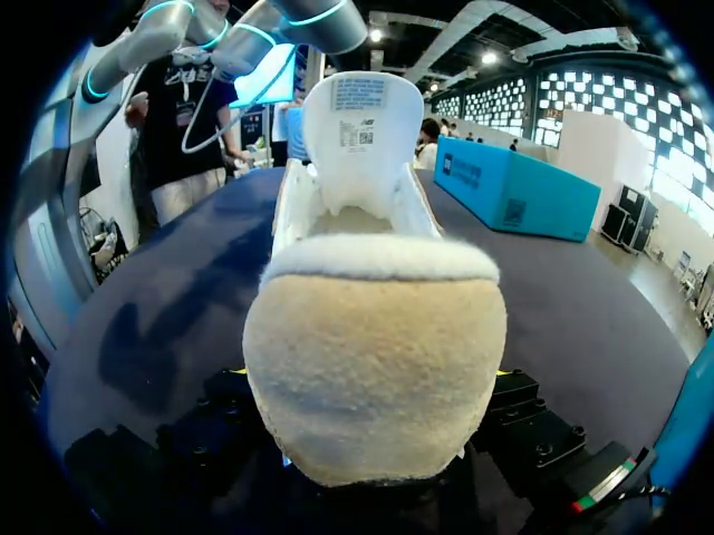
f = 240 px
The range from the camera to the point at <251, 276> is 22 centimetres.
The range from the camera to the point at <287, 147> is 284 centimetres.
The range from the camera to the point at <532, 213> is 34 centimetres.
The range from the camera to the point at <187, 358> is 13 centimetres.
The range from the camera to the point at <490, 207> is 36 centimetres.
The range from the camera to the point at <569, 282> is 24 centimetres.
